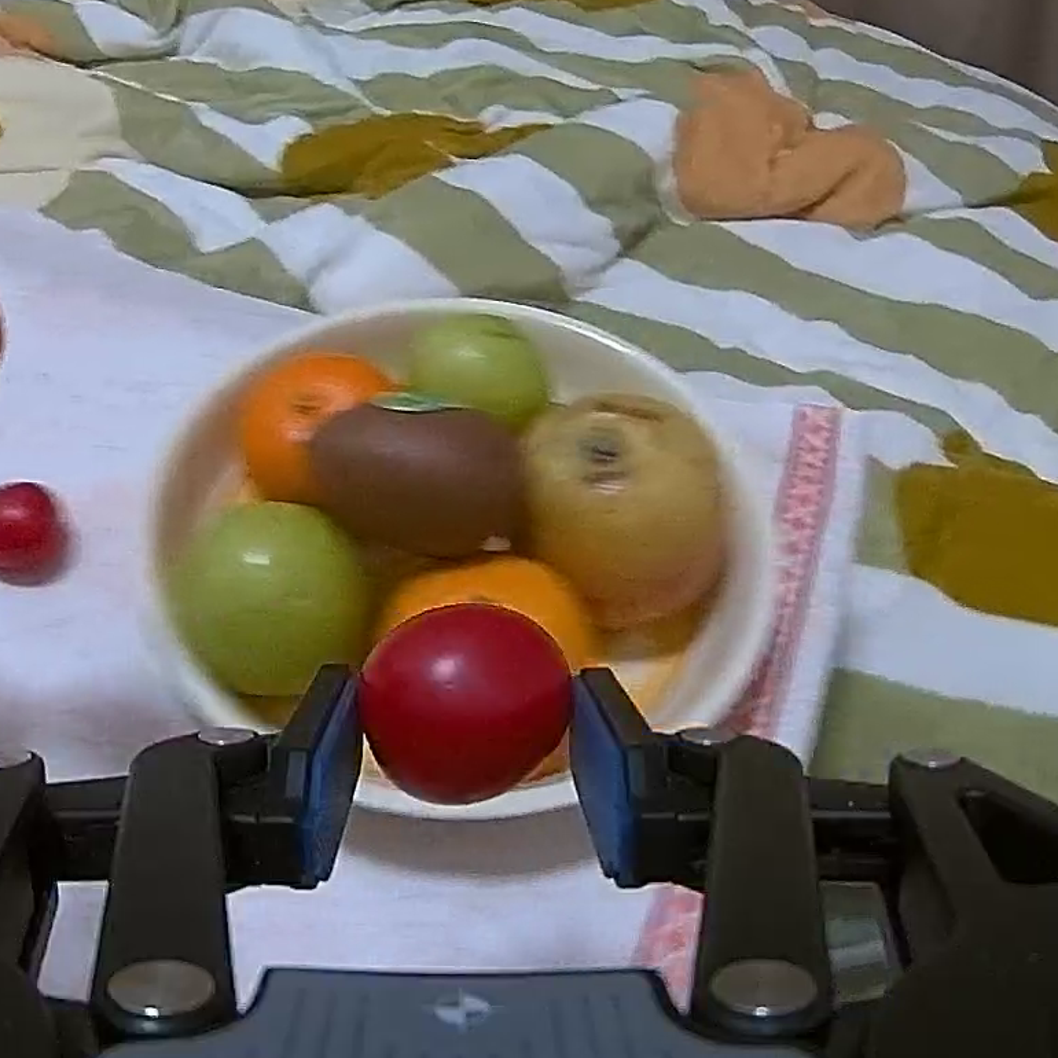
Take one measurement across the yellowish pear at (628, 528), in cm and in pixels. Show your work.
Real size ≈ 7.2 cm
Opposite edges: (620, 395), (635, 635)
Size in pixels = √((635 - 620)² + (635 - 395)²) = 240 px
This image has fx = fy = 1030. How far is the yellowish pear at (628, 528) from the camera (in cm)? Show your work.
Distance = focal length · real size / size in pixels = 1030 · 7.2 / 240 = 30.9 cm
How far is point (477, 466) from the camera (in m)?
0.268
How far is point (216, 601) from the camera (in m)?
0.274
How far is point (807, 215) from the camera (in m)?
0.820
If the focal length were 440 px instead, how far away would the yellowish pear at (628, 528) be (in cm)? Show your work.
Distance = focal length · real size / size in pixels = 440 · 7.2 / 240 = 13.2 cm
